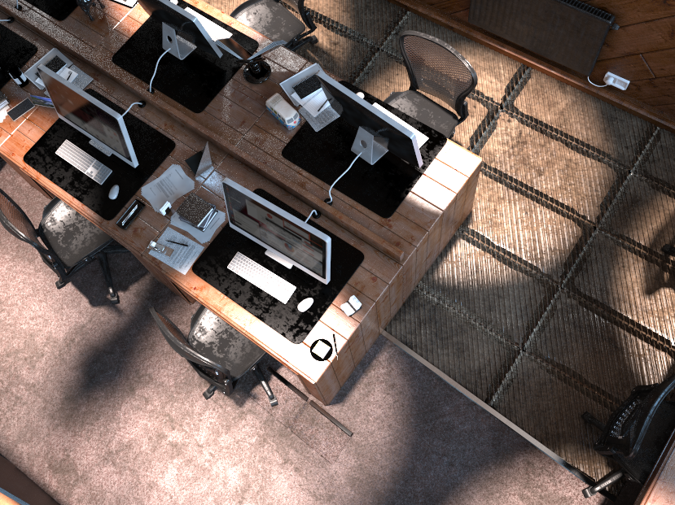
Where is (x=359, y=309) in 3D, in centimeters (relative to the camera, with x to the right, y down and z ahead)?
(13, 33, 420)

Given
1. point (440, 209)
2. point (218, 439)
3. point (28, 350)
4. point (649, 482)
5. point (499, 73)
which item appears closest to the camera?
point (649, 482)

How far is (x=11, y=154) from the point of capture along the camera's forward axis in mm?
4820

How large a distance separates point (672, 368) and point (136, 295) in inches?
143

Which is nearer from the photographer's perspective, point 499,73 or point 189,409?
point 189,409

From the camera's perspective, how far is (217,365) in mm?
3857

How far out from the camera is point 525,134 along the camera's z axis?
17.6ft

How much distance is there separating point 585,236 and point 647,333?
30.0 inches

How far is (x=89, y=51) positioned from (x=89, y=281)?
1.66m

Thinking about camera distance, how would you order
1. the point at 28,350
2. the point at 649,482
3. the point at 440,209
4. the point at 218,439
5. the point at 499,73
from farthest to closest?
the point at 499,73 > the point at 28,350 > the point at 218,439 > the point at 440,209 > the point at 649,482

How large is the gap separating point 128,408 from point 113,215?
1.32 metres

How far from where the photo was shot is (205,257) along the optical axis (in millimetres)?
4410

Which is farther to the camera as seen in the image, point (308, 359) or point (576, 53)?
point (576, 53)

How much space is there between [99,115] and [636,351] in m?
3.69

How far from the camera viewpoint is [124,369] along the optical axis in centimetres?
496

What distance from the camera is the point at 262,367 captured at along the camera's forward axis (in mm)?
4885

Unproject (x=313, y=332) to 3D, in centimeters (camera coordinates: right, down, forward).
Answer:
(-14, 46, 418)

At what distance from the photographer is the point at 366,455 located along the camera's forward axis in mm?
4619

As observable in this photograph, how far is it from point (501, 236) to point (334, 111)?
148 centimetres

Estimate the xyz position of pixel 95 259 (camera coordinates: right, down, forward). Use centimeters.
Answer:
(-179, 5, 529)

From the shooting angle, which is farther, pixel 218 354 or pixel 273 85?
pixel 273 85

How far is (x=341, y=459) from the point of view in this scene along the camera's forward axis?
461 cm

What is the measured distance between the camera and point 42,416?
4.88 metres
